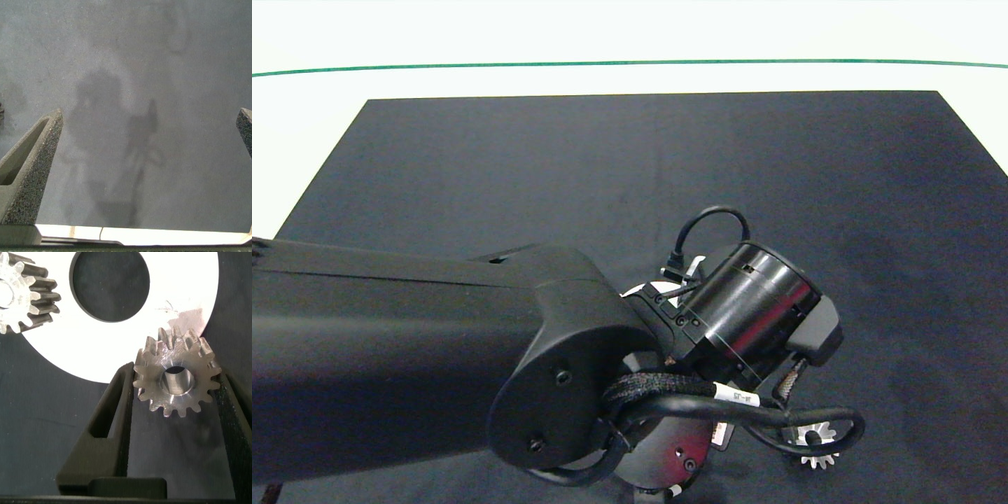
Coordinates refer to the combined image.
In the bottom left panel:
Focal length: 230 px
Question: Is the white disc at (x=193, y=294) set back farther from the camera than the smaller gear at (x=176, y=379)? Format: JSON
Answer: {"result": true}

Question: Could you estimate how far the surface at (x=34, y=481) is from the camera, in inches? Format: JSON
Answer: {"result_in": 8.5}

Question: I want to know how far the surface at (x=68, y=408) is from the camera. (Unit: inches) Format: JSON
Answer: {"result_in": 7.4}

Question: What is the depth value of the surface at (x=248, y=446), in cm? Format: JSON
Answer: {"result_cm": 7.1}

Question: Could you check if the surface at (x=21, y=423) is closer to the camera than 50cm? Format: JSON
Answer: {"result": true}

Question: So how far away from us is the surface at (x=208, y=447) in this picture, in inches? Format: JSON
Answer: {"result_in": 7.5}

